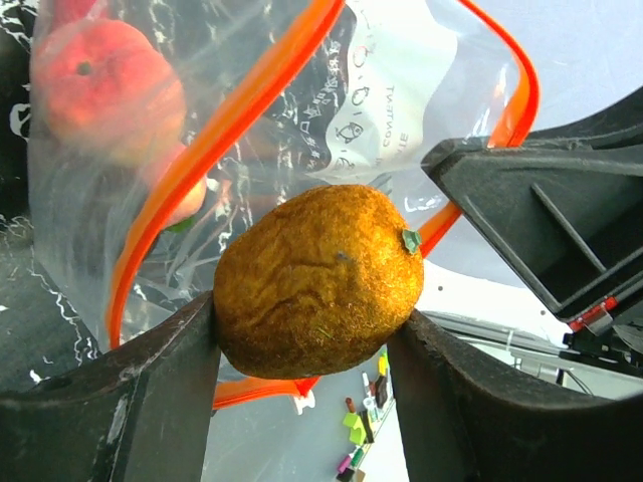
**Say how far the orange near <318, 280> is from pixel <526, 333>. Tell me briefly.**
Between the orange near <318, 280> and pixel <526, 333>, the distance is 465 millimetres.

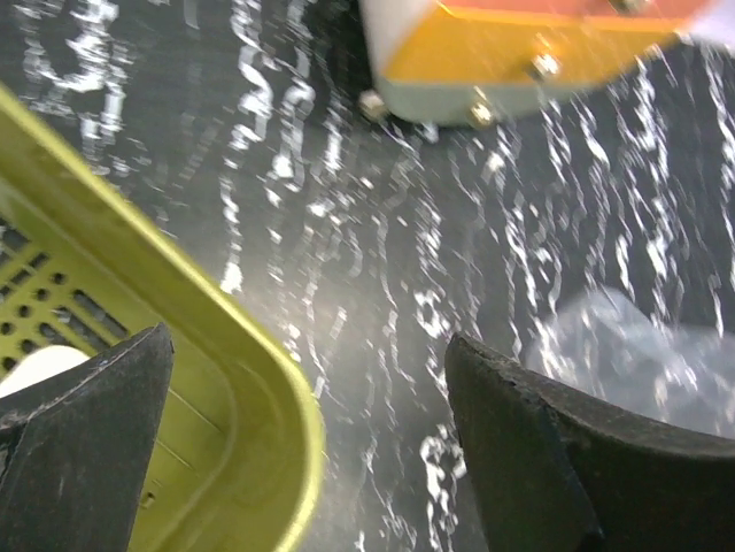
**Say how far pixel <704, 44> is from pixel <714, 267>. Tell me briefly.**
Between pixel <704, 44> and pixel <714, 267>, the distance is 294 millimetres.

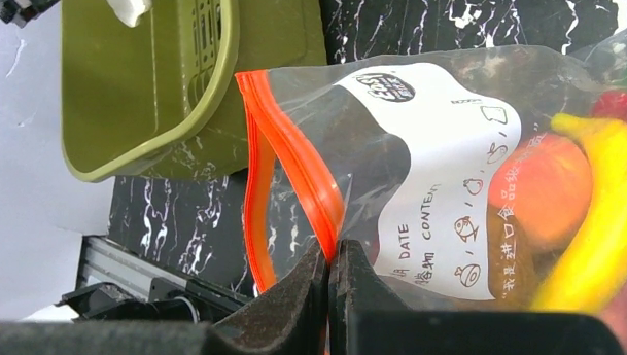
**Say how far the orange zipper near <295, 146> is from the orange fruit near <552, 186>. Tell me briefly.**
Between the orange zipper near <295, 146> and the orange fruit near <552, 186>, the distance is 161 millimetres.

